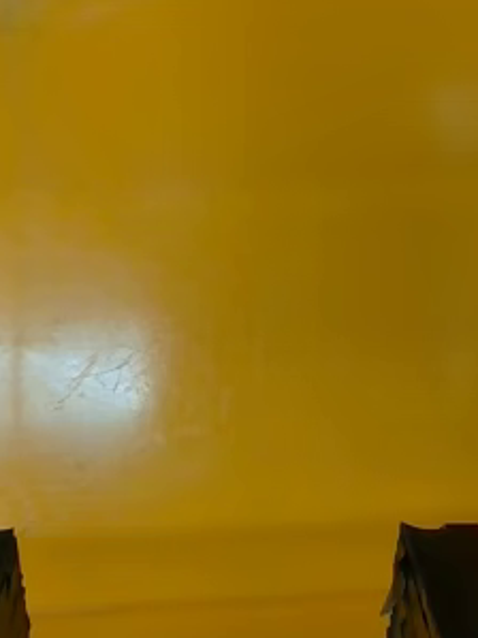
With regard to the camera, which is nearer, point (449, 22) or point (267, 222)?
point (449, 22)

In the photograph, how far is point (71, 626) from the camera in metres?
0.364

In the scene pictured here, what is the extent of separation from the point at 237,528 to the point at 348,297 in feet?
0.364

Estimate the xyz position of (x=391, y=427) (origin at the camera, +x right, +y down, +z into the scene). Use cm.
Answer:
(5.6, 3.9, 32.3)

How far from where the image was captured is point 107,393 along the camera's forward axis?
0.305 meters

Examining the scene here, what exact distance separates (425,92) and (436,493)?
16.5cm

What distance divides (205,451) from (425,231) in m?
0.116

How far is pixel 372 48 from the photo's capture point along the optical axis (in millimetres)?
240

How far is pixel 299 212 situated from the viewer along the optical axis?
269 mm

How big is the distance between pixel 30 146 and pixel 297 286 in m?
0.099

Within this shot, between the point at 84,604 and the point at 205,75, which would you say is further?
the point at 84,604

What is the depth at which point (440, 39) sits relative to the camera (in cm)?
24.0

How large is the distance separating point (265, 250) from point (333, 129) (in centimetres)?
4.7

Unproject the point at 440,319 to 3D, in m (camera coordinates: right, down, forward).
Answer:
(0.070, -0.001, 0.297)

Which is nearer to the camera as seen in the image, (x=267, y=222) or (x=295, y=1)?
(x=295, y=1)

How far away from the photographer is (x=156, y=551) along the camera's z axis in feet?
1.149

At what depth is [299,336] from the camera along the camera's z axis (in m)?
0.296

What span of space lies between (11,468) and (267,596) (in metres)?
0.120

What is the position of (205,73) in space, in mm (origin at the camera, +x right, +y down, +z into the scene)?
(-10, -72, 240)

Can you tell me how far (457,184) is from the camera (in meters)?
0.268

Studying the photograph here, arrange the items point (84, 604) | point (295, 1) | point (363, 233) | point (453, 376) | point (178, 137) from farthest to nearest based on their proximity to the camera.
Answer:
point (84, 604) → point (453, 376) → point (363, 233) → point (178, 137) → point (295, 1)

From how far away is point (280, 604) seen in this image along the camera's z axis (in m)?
0.368

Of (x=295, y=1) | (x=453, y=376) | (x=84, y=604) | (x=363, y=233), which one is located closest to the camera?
(x=295, y=1)
